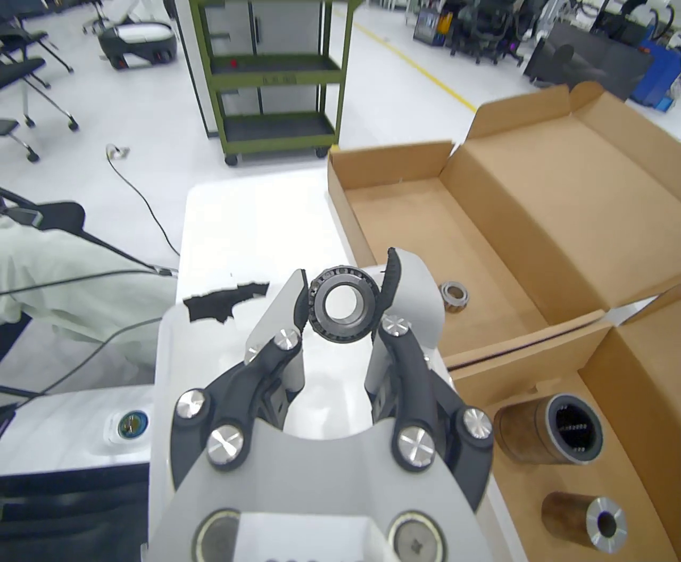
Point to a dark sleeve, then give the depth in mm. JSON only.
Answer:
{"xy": [548, 437], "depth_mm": 171}

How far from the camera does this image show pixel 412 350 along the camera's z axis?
0.078 meters

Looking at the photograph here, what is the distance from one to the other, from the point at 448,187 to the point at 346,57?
1112 mm

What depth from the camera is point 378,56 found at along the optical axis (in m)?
2.578

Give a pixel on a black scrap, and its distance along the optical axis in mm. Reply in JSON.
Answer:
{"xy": [226, 303], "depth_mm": 203}

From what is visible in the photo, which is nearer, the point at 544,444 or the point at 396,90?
the point at 544,444

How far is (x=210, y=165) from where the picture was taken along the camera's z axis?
140.0 centimetres

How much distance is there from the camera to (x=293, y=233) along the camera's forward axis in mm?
367

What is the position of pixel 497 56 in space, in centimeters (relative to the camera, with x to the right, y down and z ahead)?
(191.0, -251.0, 275.1)

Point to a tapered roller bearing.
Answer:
(343, 305)

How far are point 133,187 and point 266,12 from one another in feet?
3.557

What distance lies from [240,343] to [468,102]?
2.643 meters

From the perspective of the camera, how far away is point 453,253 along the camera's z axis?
0.349 metres

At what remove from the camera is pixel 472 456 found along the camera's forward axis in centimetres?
5.9

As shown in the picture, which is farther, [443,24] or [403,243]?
[443,24]

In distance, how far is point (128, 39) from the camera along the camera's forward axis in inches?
79.44

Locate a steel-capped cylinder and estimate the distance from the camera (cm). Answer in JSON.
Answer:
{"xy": [580, 518], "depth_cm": 15.6}

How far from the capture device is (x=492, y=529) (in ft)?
0.418

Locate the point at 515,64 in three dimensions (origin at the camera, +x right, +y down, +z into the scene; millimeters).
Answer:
(2232, -2535, 2871)

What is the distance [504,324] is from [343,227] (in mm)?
237

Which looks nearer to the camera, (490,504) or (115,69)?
(490,504)
